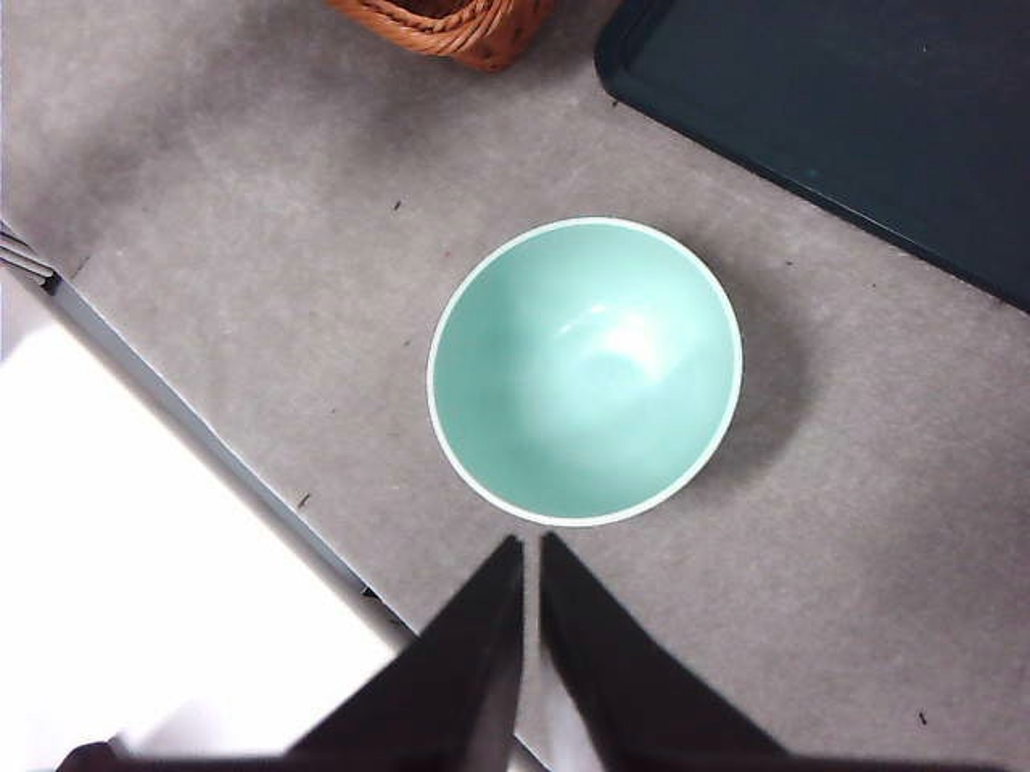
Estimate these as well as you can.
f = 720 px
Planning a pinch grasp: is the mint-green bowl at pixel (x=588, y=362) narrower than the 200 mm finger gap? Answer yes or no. yes
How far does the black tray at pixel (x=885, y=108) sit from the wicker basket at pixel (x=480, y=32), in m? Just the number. 0.180
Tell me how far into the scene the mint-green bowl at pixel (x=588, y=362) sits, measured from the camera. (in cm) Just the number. 33.2
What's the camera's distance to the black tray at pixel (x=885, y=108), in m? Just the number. 0.316
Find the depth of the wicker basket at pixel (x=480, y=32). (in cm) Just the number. 32.2
